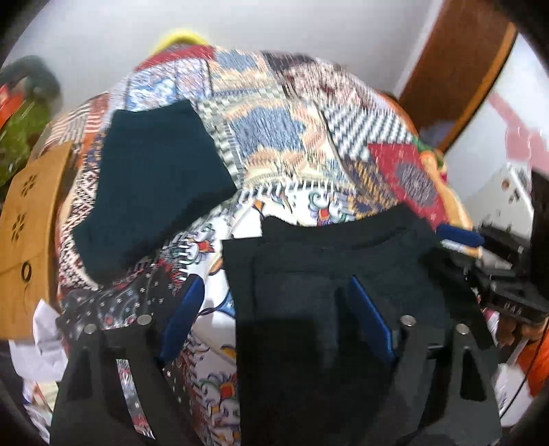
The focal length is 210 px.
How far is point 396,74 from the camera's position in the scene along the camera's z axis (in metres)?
1.557

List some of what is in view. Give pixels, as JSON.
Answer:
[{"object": "pants", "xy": [329, 274]}]

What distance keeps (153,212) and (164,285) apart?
0.296 feet

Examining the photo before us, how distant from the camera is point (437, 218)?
32.9 cm

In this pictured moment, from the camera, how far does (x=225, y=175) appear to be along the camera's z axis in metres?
0.232

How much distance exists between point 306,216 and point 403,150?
336 millimetres

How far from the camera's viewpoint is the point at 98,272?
20.4cm

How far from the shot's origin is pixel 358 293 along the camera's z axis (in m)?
0.093

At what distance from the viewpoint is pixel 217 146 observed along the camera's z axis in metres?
0.303

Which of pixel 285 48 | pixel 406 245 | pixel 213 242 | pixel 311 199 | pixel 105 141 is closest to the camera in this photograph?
pixel 406 245

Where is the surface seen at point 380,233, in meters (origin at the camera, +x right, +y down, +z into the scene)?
(0.092, 0.011, 0.169)

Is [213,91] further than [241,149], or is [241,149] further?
[213,91]

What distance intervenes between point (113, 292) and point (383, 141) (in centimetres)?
54.4

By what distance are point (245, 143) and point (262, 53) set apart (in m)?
0.457

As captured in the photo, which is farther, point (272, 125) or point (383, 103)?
point (383, 103)

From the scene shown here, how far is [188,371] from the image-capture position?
134mm

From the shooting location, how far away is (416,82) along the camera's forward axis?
1.451 meters

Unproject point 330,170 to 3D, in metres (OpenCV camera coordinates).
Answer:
(0.080, -0.074, 0.294)
